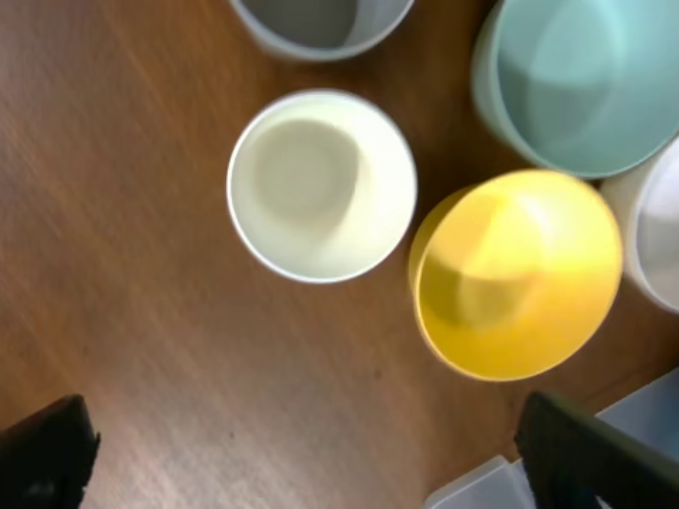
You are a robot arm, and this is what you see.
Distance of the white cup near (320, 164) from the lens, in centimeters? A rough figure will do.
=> 25 cm
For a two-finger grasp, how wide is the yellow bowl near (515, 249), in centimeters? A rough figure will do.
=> 12 cm
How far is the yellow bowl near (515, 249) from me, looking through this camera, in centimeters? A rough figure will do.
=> 29 cm
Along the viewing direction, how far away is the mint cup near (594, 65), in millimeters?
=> 270 mm
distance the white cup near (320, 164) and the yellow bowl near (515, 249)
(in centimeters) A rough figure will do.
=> 14 cm
